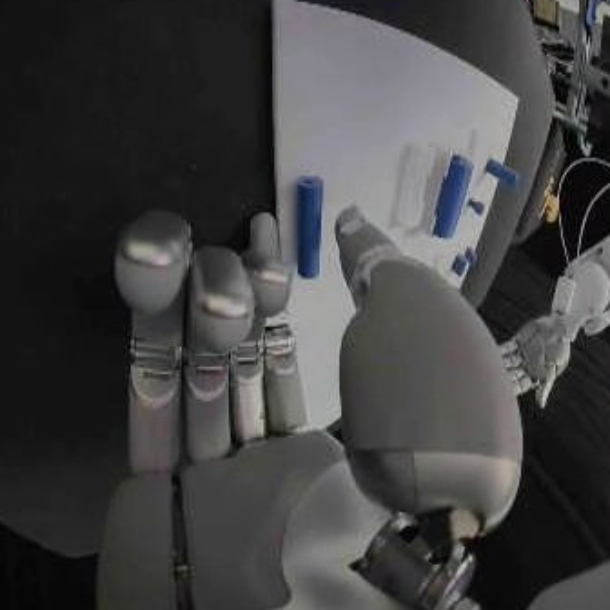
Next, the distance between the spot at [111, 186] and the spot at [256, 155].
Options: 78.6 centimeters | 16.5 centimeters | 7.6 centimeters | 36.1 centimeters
7.6 centimeters
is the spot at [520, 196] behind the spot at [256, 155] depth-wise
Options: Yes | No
Yes
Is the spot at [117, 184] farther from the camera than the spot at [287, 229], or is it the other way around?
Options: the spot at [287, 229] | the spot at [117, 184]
the spot at [287, 229]
